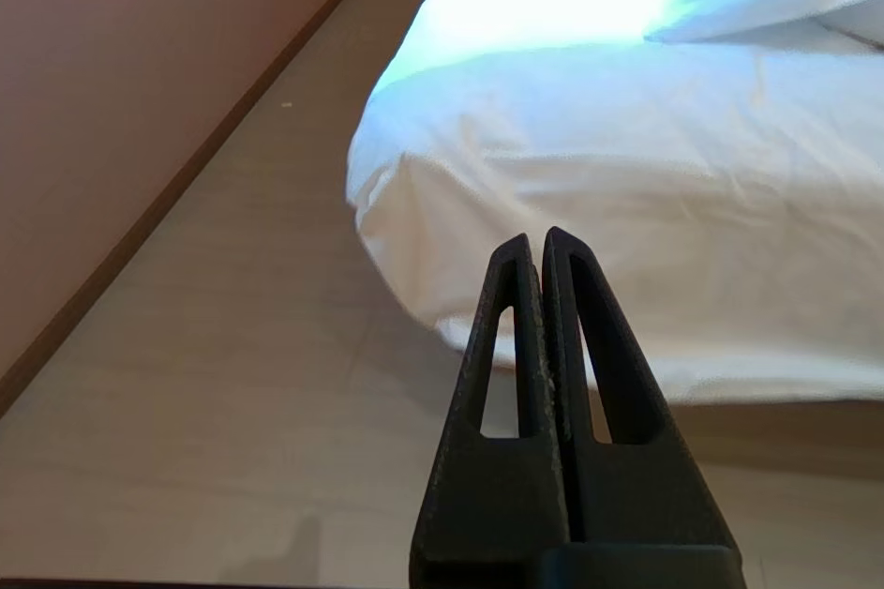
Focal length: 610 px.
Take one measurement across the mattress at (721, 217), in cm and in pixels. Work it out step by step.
Real span ≈ 38.1 cm
Edge pixels: (705, 401), (738, 36)
Apparent span = √((738 - 705)² + (401 - 36)²) = 366 px
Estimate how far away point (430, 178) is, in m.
0.579
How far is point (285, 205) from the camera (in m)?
1.358
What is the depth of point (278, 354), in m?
1.080
